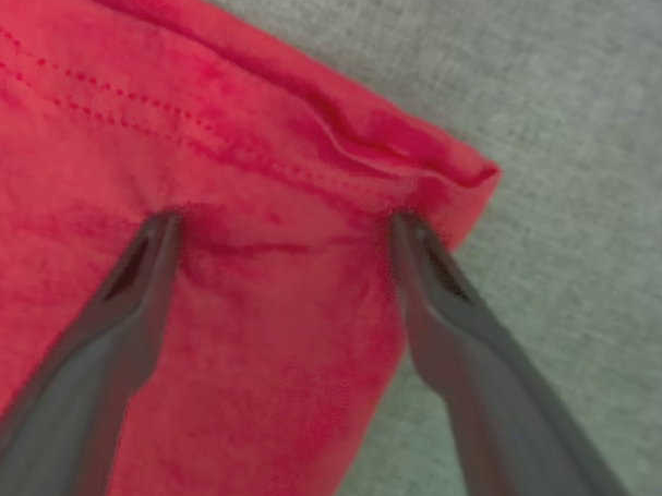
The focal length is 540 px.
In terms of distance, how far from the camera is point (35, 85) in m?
0.094

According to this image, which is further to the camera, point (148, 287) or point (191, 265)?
point (191, 265)

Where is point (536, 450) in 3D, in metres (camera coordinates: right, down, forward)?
(0.024, 0.024, 0.067)

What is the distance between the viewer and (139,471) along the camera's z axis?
108 mm

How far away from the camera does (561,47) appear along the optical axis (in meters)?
0.097

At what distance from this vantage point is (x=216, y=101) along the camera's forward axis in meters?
0.096

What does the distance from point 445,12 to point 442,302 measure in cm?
5.3

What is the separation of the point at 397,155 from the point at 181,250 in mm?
45

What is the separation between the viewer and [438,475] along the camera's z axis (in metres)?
0.110

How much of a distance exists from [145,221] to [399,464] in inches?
2.71

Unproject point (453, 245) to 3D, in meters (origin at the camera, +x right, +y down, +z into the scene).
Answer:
(0.023, -0.001, 0.104)

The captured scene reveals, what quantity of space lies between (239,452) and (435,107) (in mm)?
79

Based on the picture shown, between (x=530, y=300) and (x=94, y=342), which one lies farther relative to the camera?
(x=530, y=300)

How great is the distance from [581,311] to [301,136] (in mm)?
62

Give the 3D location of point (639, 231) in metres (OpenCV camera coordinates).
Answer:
(0.056, -0.003, 0.102)

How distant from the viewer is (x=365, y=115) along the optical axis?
9.8cm

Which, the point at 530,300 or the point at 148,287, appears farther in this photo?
the point at 530,300

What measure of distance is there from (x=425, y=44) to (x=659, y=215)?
5.2 cm

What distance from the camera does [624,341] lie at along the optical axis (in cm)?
10.5

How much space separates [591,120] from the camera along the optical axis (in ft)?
0.328

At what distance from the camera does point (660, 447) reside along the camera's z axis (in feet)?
0.355
